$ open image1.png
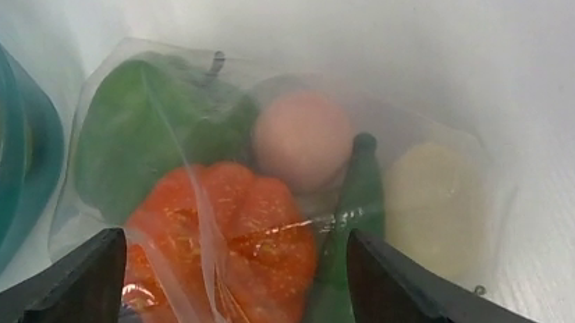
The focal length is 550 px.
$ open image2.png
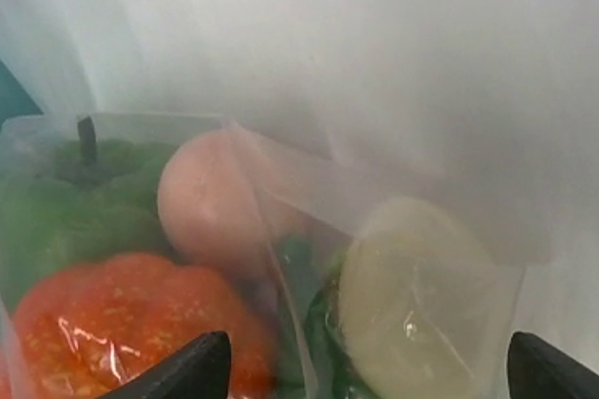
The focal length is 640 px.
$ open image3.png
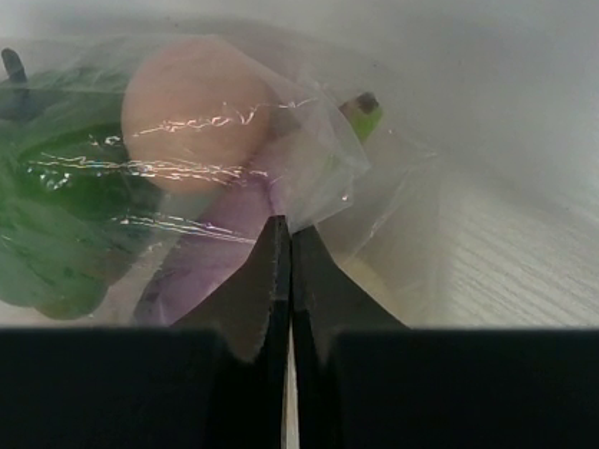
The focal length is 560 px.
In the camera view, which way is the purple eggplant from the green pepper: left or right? Right
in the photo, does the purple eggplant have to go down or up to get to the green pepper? Up
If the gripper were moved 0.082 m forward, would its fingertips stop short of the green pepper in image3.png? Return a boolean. False
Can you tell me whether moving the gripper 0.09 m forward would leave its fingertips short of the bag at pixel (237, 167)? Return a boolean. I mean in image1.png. False
